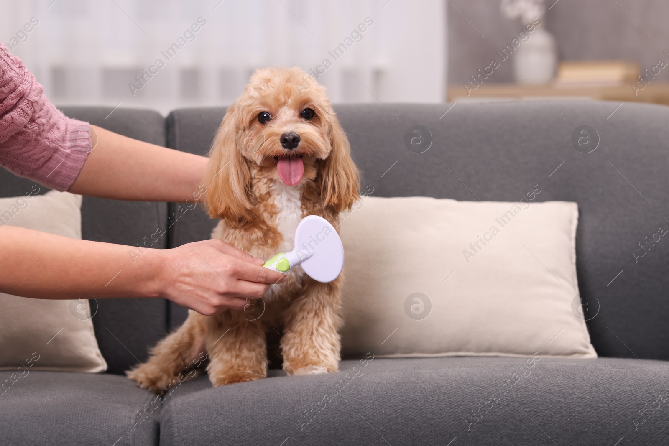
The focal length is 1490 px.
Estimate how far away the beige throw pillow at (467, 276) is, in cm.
222.3
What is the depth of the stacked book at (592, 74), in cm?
344.4
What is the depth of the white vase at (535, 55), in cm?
367.4
